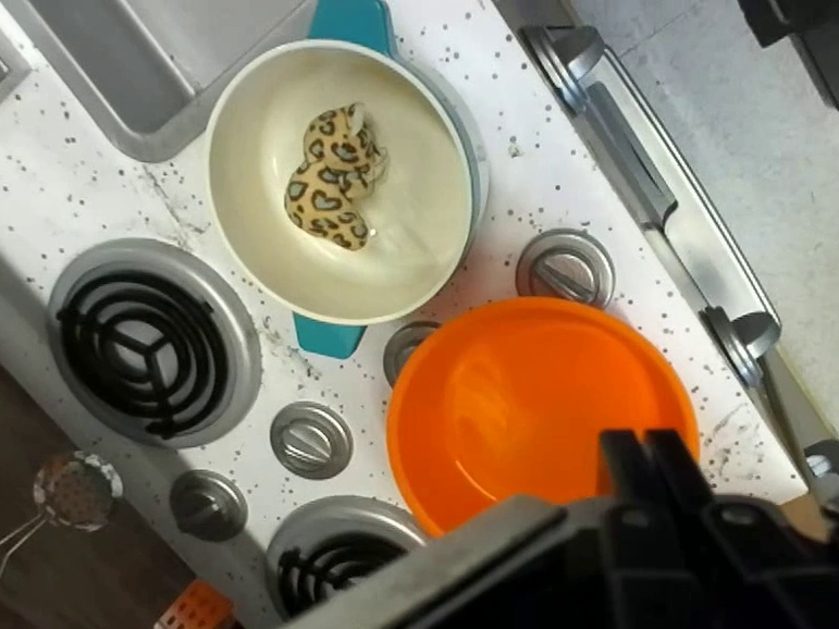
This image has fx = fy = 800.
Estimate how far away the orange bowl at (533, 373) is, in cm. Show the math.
True size: about 15.5 cm
Edges: (388, 441), (668, 365)
Size in pixels = sqrt((668 - 388)^2 + (441 - 365)^2) = 290 px
Depth = focal length * true size / size in pixels = 800 * 15.5 / 290 = 42.8 cm
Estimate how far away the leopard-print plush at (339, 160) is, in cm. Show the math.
True size: about 6.3 cm
Edges: (322, 238), (352, 104)
Size in pixels = sqrt((352 - 322)^2 + (238 - 104)^2) = 137 px
Depth = focal length * true size / size in pixels = 800 * 6.3 / 137 = 36.8 cm
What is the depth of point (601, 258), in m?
0.426
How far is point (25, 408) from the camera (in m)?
0.519
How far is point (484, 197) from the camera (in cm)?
41.1
